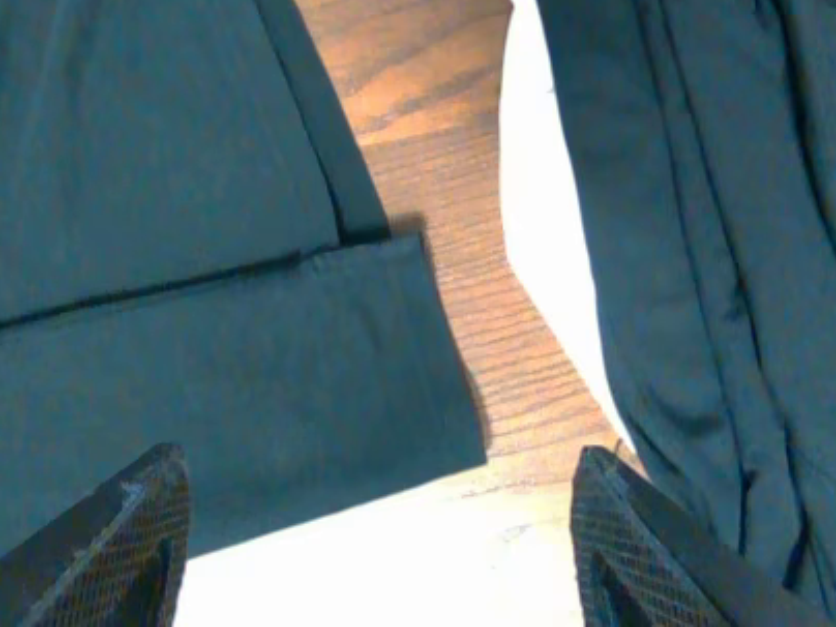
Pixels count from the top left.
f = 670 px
How far does the hand have to reach forward to get level with the black garment at (x=812, y=174)? Reply in plain English.
Answer: About 18.7 centimeters, forward only.
Where does the black garment at (x=812, y=174) sit laterally compared with the fingertips? Reply in plain English.
Answer: Maybe 17.3 centimeters right.
